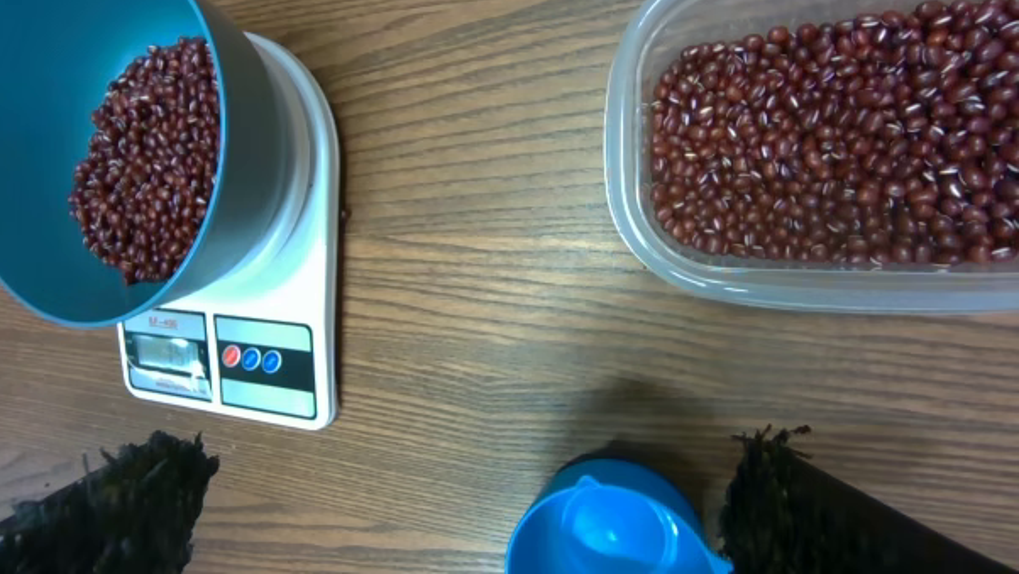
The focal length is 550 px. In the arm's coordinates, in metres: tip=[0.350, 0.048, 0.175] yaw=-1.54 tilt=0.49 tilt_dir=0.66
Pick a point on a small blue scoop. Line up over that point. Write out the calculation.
Small blue scoop: at (610, 522)
Spot straight below the gripper: (587, 324)
Gap right in the picture ≈ 0.013 m
Gap up in the picture ≈ -0.094 m
Picture right, in the arm's axes = (cos(yaw), sin(yaw)) = (cos(-1.54), sin(-1.54)) = (0.031, -1.000)
Picture up, in the arm's axes = (-sin(yaw), cos(yaw)) = (1.000, 0.031)
Move = gap right · picture right + gap up · picture up = 0.013 · (0.031, -1.000) + (-0.094) · (1.000, 0.031) = (-0.094, -0.016) m
Target = tip + move = (0.350, 0.048) + (-0.094, -0.016) = (0.256, 0.032) m
Distance to move = √((-0.094)² + (-0.016)²) = 0.095 m
Lined up before moving (within 0.02 m)? 0.095 ≥ 0.02, so no
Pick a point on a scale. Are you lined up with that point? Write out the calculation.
Scale: at (227, 353)
Spot straight below the gripper: (587, 324)
Gap right in the picture ≈ -0.205 m
Gap up in the picture ≈ -0.026 m
Picture right, in the arm's axes = (cos(yaw), sin(yaw)) = (cos(-1.54), sin(-1.54)) = (0.031, -1.000)
Picture up, in the arm's axes = (-sin(yaw), cos(yaw)) = (1.000, 0.031)
Move = gap right · picture right + gap up · picture up = -0.205 · (0.031, -1.000) + (-0.026) · (1.000, 0.031) = (-0.032, 0.204) m
Target = tip + move = (0.350, 0.048) + (-0.032, 0.204) = (0.318, 0.252) m
Distance to move = √((-0.032)² + 0.204²) = 0.206 m
Lined up (within 0.02 m)? 0.206 ≥ 0.02, so no
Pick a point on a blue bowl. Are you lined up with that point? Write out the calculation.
Blue bowl: at (73, 17)
Spot straight below the gripper: (587, 324)
Gap right in the picture ≈ -0.245 m
Gap up in the picture ≈ 0.151 m
Picture right, in the arm's axes = (cos(yaw), sin(yaw)) = (cos(-1.54), sin(-1.54)) = (0.031, -1.000)
Picture up, in the arm's axes = (-sin(yaw), cos(yaw)) = (1.000, 0.031)
Move = gap right · picture right + gap up · picture up = -0.245 · (0.031, -1.000) + 0.151 · (1.000, 0.031) = (0.143, 0.250) m
Target = tip + move = (0.350, 0.048) + (0.143, 0.250) = (0.493, 0.298) m
Distance to move = √(0.143² + 0.250²) = 0.288 m
Lined up (within 0.02 m)? 0.288 ≥ 0.02, so no
